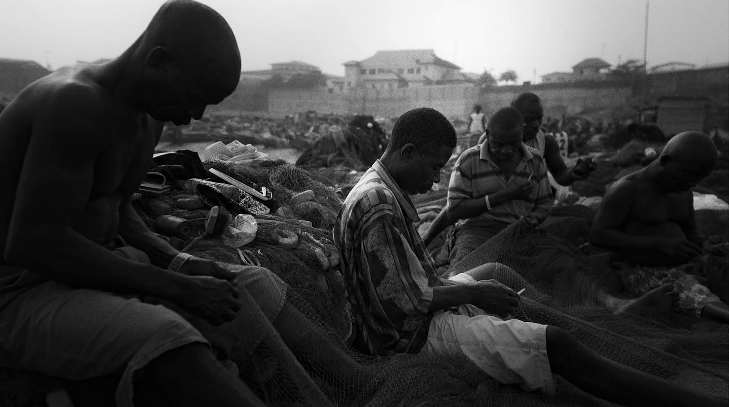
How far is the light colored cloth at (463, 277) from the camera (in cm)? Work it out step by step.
Edges: (447, 278), (474, 278)
Actual size ~ 13.9 cm
Size in the image = 474 - 447 = 27 px
Focal length ~ 570 px
Distance from the camera = focal length * actual size / size in the image = 570 * 13.9 / 27 = 293.4 cm
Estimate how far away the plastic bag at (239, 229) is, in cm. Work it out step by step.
Edges: (222, 234), (256, 234)
Actual size ~ 20.3 cm
Size in the image = 256 - 222 = 34 px
Distance from the camera = focal length * actual size / size in the image = 570 * 20.3 / 34 = 340.3 cm
